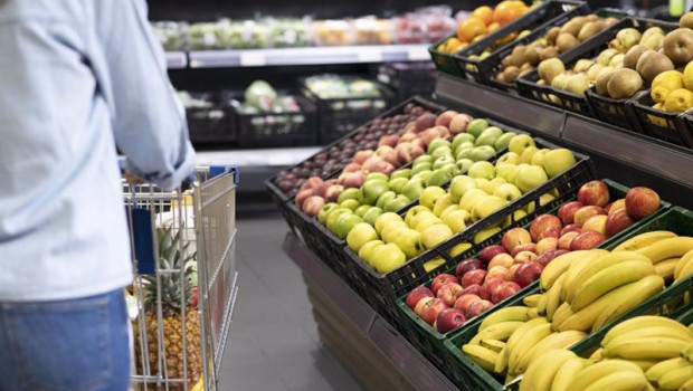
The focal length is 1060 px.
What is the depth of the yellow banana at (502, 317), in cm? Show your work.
Edge pixels: (481, 323), (528, 311)
Real span ≈ 13.4 cm
Span in pixels = √((528 − 481)² + (323 − 311)²) = 49 px
Distance = focal length × real span ÷ span in pixels = 1060 × 13.4 ÷ 49 = 289.9 cm
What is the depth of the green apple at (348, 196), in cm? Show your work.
Edge pixels: (337, 198), (360, 192)
Real span ≈ 9.6 cm
Span in pixels = √((360 − 337)² + (198 − 192)²) = 24 px
Distance = focal length × real span ÷ span in pixels = 1060 × 9.6 ÷ 24 = 424.0 cm
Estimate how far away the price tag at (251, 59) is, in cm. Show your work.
Edge pixels: (239, 58), (266, 57)
Real span ≈ 18.0 cm
Span in pixels = √((266 − 239)² + (58 − 57)²) = 27 px
Distance = focal length × real span ÷ span in pixels = 1060 × 18.0 ÷ 27 = 706.7 cm
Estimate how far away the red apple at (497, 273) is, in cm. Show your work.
Edge pixels: (486, 275), (513, 275)
Real span ≈ 8.1 cm
Span in pixels = 513 − 486 = 27 px
Distance = focal length × real span ÷ span in pixels = 1060 × 8.1 ÷ 27 = 318.0 cm
